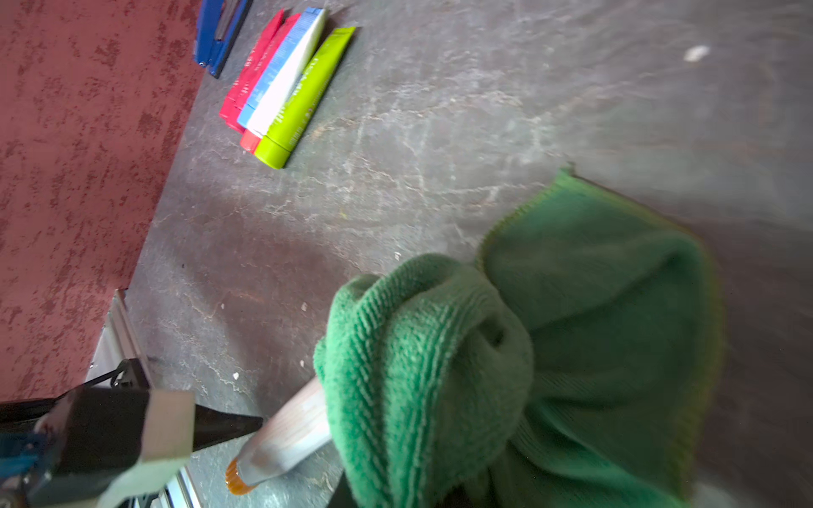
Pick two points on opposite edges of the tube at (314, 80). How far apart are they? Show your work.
Physical size: about 15.3 cm
Edge pixels: (266, 163), (346, 27)
Apparent size = sqrt((346 - 266)^2 + (163 - 27)^2) = 158 px
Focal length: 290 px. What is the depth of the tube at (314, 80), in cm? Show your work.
Distance = focal length * physical size / apparent size = 290 * 15.3 / 158 = 28.1 cm
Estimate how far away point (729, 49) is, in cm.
12.7
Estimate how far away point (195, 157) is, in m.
0.475
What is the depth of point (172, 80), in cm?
55.0
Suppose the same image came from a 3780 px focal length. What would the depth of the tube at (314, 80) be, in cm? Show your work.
Distance = focal length * physical size / apparent size = 3780 * 15.3 / 158 = 366.0 cm
